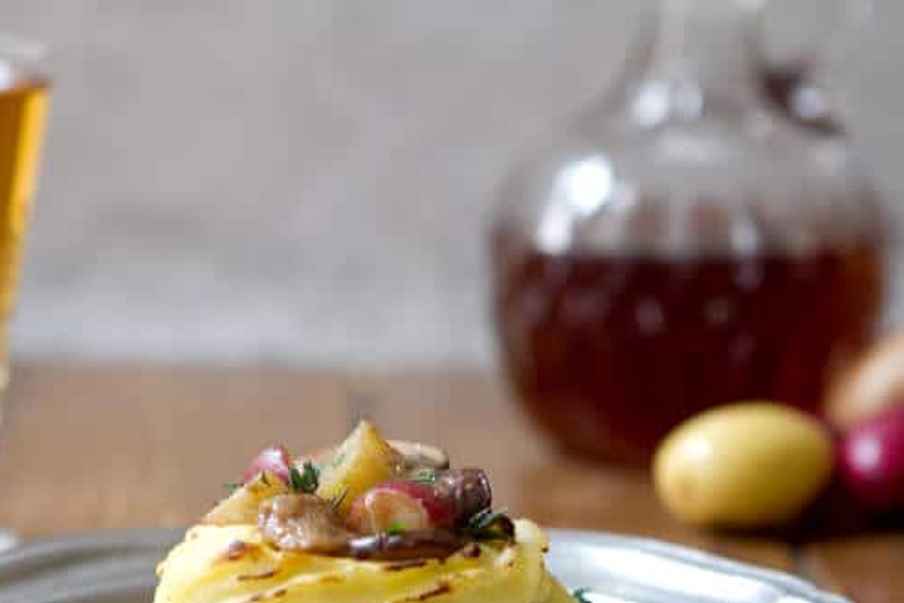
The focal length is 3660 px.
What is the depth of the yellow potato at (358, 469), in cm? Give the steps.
Edge pixels: (323, 499), (386, 439)
True size ≈ 2.0 cm
Size in pixels = √((386 − 323)² + (499 − 439)²) = 87 px
Distance from the camera = focal length × true size ÷ size in pixels = 3660 × 2.0 ÷ 87 = 84.1 cm
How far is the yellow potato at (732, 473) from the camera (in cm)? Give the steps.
Edge pixels: (651, 463), (835, 463)
True size ≈ 5.4 cm
Size in pixels = 835 − 651 = 184 px
Distance from the camera = focal length × true size ÷ size in pixels = 3660 × 5.4 ÷ 184 = 107.4 cm
